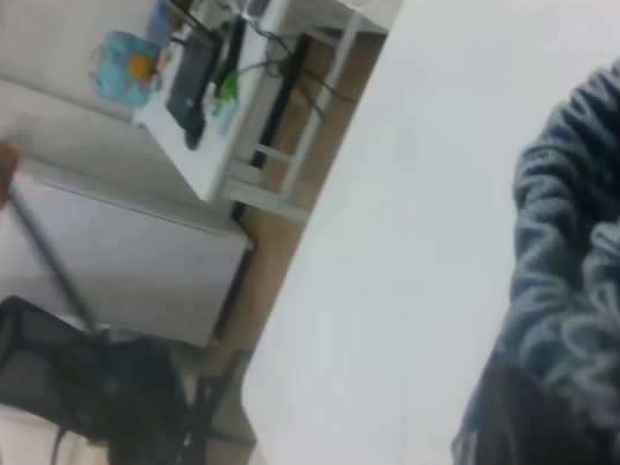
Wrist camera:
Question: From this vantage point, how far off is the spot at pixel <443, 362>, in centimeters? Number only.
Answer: 49.7

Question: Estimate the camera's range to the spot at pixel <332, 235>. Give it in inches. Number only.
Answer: 27.2

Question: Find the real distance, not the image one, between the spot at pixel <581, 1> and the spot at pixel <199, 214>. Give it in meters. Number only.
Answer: 2.600

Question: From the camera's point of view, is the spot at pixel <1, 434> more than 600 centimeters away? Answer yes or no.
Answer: no

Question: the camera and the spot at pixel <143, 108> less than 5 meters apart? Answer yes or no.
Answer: yes

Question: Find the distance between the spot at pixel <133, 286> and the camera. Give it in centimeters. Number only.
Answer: 292.2

